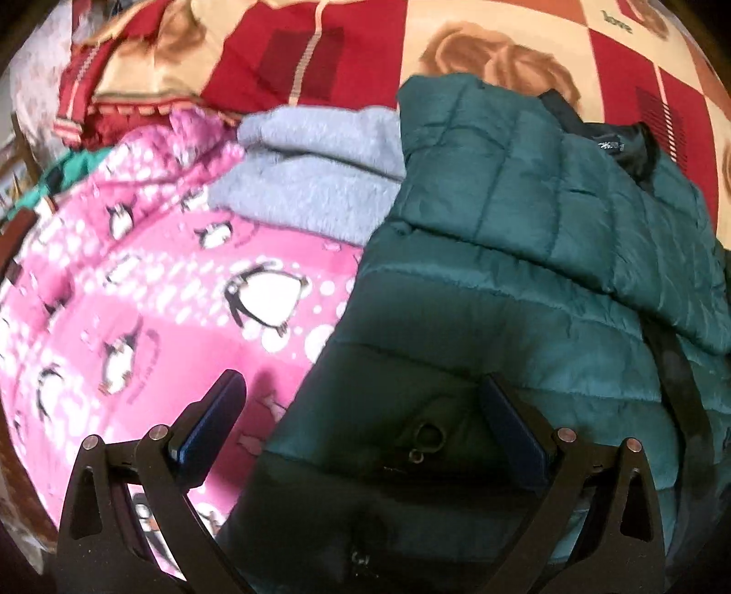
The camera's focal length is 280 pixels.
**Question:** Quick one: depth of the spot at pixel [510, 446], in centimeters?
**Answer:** It's 7.4 cm away.

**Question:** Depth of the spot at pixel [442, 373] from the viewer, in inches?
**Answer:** The depth is 4.3 in.

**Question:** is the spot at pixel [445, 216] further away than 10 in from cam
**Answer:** No.

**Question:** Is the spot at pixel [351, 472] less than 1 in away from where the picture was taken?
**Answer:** No.

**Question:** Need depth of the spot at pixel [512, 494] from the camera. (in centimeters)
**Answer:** Approximately 6.8 cm.

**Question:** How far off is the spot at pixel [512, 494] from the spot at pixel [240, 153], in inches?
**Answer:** Roughly 17.3 in in a straight line.

